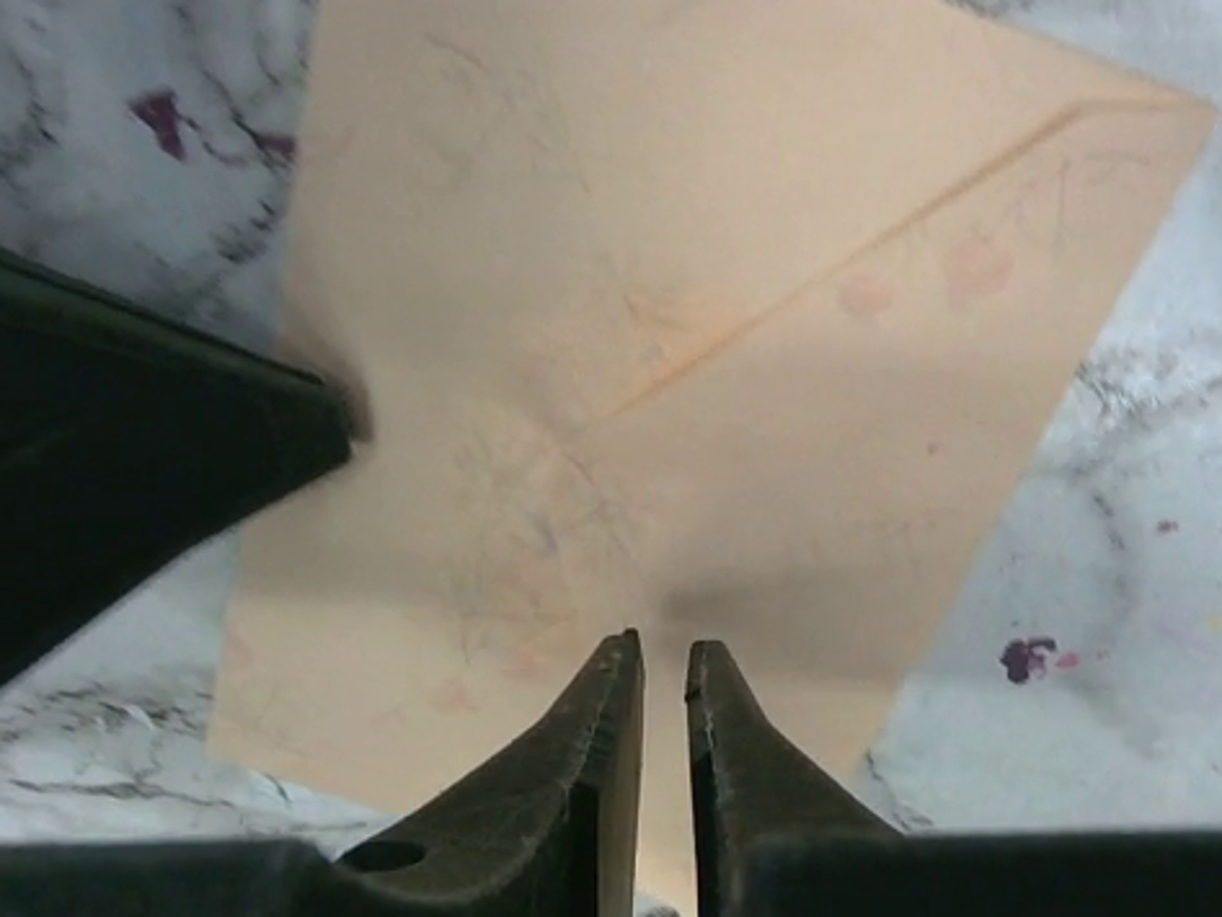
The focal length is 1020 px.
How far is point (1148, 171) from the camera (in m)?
0.130
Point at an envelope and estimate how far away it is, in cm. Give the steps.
Location: (711, 251)
Opposite edges: (287, 273), (998, 509)
Span in pixels = √((998 - 287)² + (509 - 273)²) = 749 px
Actual span ≈ 11.2 cm
Distance = focal length · actual span / span in pixels = 1020 · 11.2 / 749 = 15.3 cm
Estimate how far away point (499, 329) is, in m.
0.148
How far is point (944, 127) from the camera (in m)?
0.129
